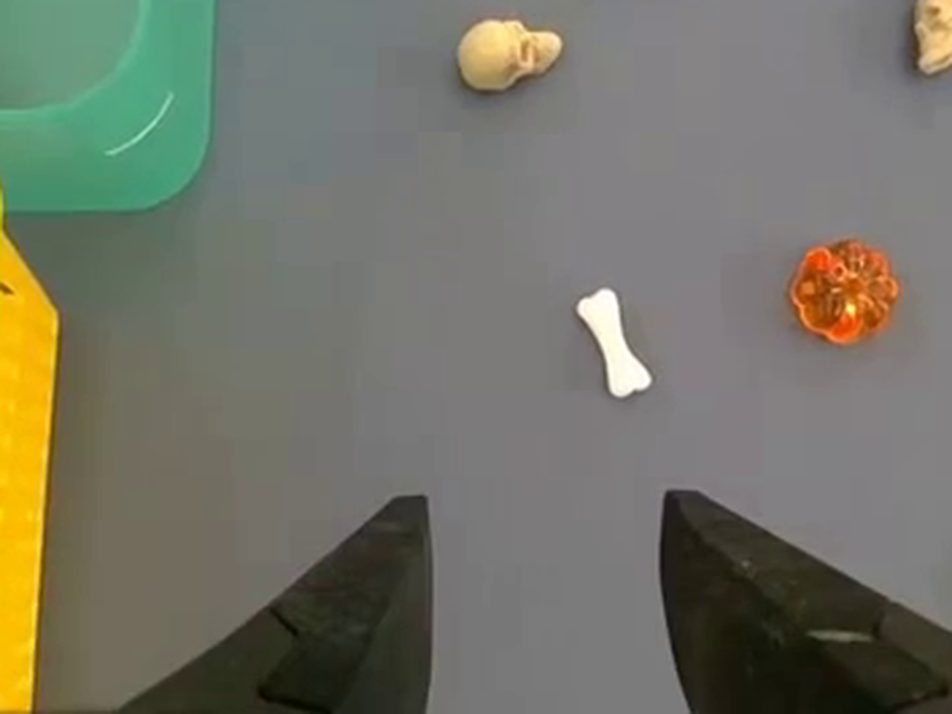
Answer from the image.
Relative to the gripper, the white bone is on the right.
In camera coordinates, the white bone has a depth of 8 inches.
